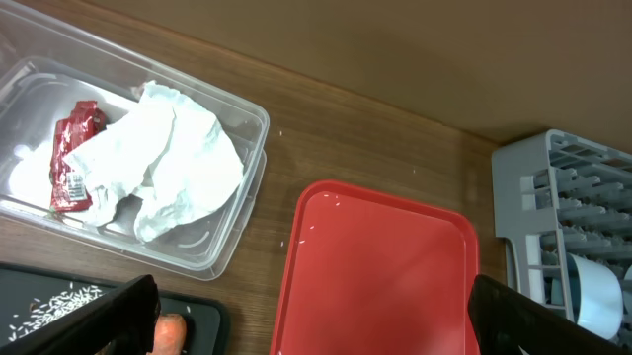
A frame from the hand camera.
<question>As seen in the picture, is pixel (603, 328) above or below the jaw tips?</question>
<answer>Below</answer>
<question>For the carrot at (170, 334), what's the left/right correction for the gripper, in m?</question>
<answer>0.150 to the left</answer>
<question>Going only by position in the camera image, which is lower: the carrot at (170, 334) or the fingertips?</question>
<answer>The carrot at (170, 334)</answer>
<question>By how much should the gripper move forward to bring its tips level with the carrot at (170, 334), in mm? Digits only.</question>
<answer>152</answer>
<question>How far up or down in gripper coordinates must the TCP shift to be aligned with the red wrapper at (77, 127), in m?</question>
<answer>0.035 down</answer>
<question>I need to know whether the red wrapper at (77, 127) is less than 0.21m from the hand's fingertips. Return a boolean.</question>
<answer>False</answer>
